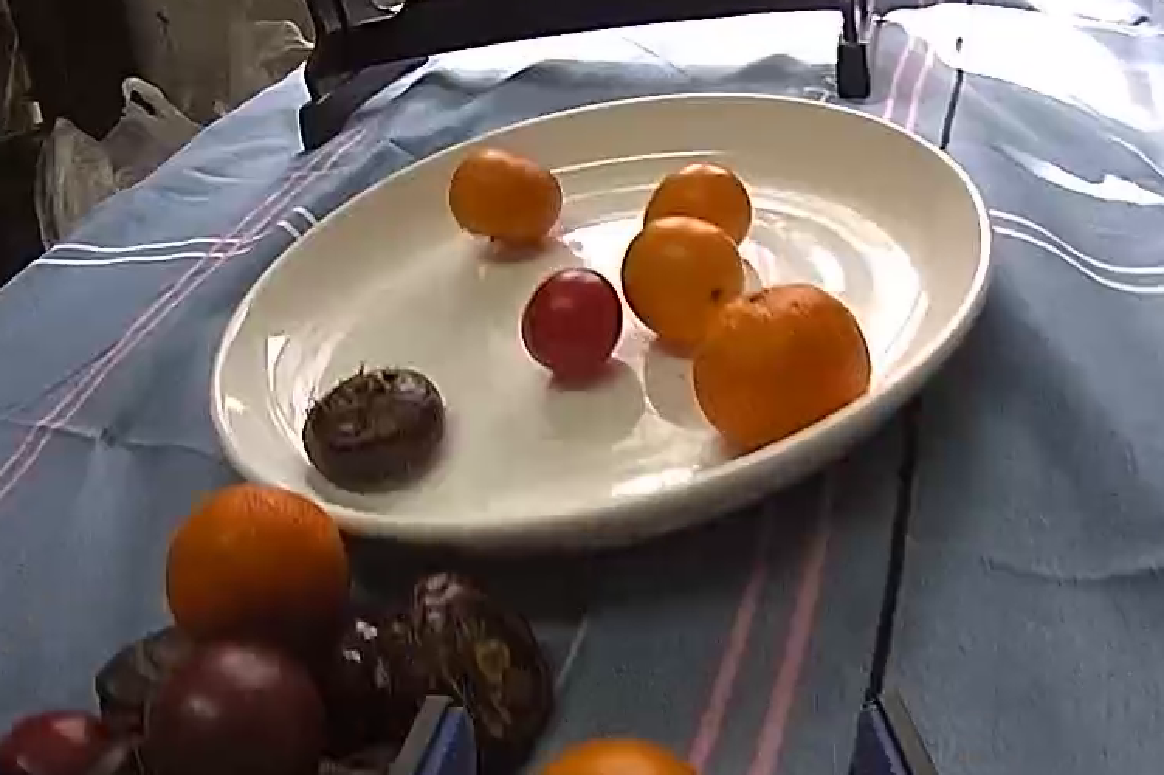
For the white oval plate near x=912, y=200 versus the red cherry tomato near x=574, y=320 in the camera frame, the vertical direction is up.
Which way the white oval plate near x=912, y=200 moves to reach the dark wrinkled passion fruit near x=372, y=428, left or right in the image: left.
The red cherry tomato near x=574, y=320, as compared with the dark wrinkled passion fruit near x=372, y=428, is found further to the right in the image.
Considering only the image's vertical axis, the way the dark wrinkled passion fruit near x=372, y=428 lies from the white oval plate near x=912, y=200 is down.
